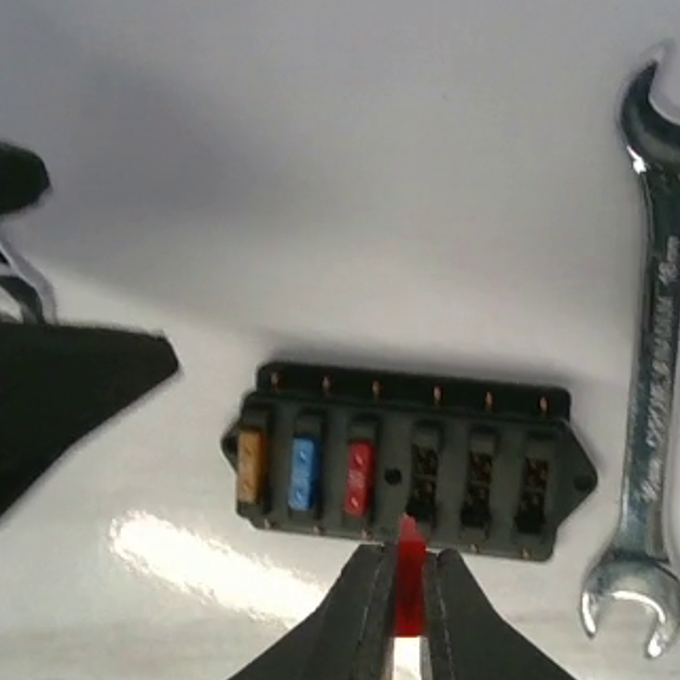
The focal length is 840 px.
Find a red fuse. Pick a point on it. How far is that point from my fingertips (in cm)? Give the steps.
Where the fingertips would meet: pixel (391, 566), depth ≈ 14.9 cm
Red fuse: pixel (363, 450), depth ≈ 22.5 cm
Forward = object depth − fingertip depth = 22.5 − 14.9 = 7.6 cm
Right of the fingertips ≈ -1.1 cm
Down from the fingertips ≈ -2.2 cm
Distance = √(forward² + right² + down²) = √(7.6² + (-1.1)² + (-2.2)²) = 8.0 cm
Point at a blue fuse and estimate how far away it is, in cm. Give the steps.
Pixel: (301, 500)
Opposite edges: (301, 511), (307, 437)
Apparent size = √((307 − 301)² + (511 − 437)²) = 74 px
Physical size ≈ 2.0 cm
Distance = focal length × physical size / apparent size = 840 × 2.0 / 74 = 22.7 cm
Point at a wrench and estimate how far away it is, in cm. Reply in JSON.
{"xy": [674, 157], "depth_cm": 22.6}
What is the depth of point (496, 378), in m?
0.249
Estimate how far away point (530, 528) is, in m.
0.227
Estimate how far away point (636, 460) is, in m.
0.247
